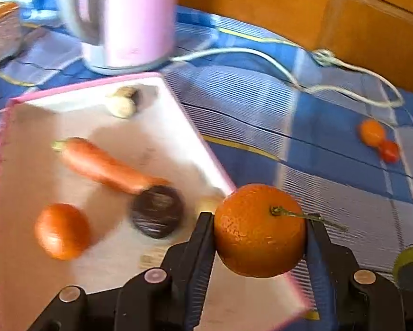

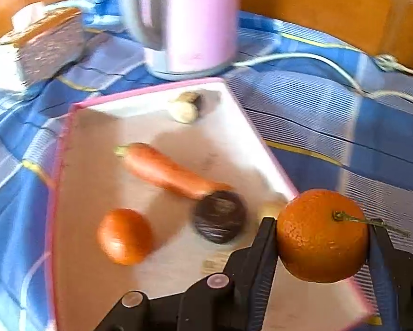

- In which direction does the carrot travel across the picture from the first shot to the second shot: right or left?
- Right.
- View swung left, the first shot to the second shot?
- Yes.
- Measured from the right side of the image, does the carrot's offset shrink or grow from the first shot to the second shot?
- Shrink.
